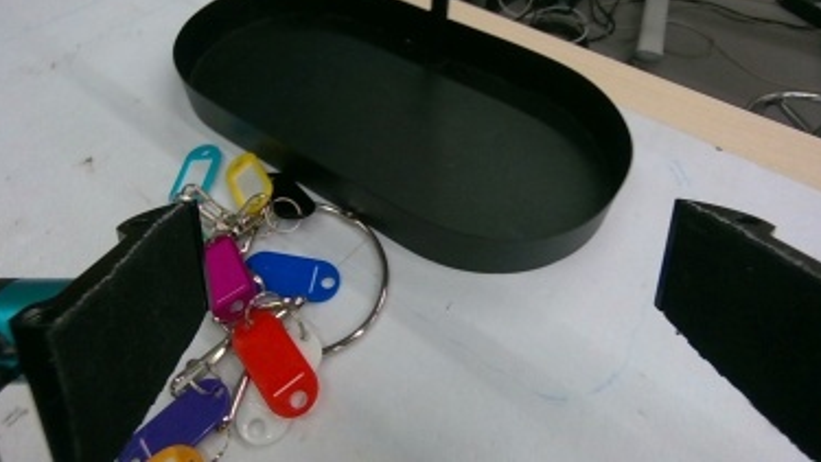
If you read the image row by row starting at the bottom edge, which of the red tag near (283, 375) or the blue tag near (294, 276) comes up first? the red tag
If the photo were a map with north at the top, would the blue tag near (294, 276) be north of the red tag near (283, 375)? yes
